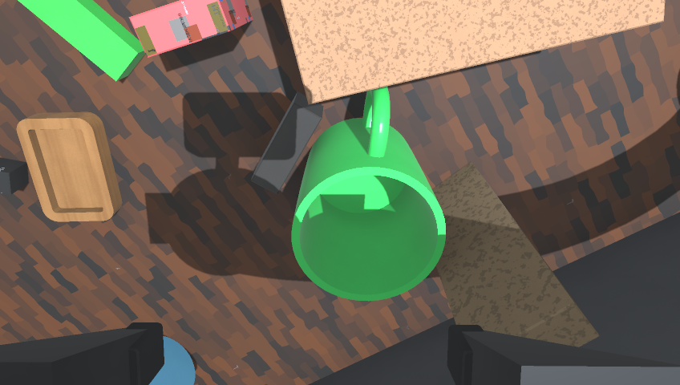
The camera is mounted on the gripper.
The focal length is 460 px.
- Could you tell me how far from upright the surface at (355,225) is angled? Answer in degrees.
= 2
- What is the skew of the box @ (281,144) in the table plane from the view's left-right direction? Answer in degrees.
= 60
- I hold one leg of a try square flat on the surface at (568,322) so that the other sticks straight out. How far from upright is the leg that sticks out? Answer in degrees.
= 0
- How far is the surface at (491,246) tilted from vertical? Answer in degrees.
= 0
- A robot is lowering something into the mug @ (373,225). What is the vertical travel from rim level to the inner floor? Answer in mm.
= 102
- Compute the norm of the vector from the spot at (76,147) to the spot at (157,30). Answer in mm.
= 147
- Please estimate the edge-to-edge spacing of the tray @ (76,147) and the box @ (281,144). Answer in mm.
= 111
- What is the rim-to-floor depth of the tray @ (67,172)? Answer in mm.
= 8
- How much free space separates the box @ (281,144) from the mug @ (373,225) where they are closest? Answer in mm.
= 7
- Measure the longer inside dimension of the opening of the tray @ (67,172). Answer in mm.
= 66
